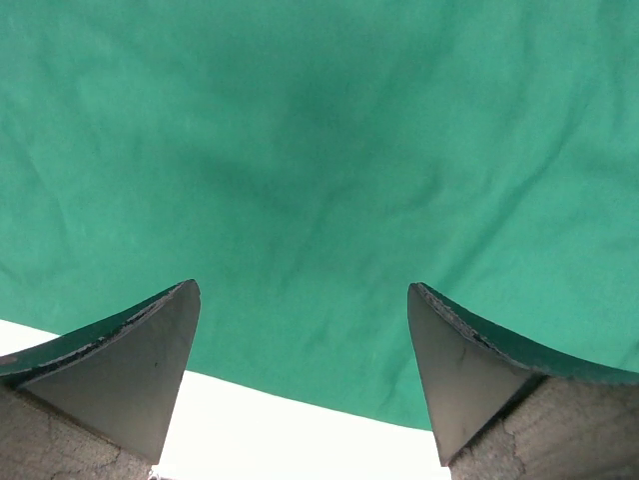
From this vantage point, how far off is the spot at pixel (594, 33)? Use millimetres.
~205 millimetres

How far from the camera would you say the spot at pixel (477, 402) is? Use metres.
~0.085 metres

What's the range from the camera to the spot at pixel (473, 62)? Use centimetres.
~20.6 centimetres

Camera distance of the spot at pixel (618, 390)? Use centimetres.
~4.5 centimetres

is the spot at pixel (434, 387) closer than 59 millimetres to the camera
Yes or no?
No

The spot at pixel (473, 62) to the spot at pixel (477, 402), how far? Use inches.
~7.3 inches

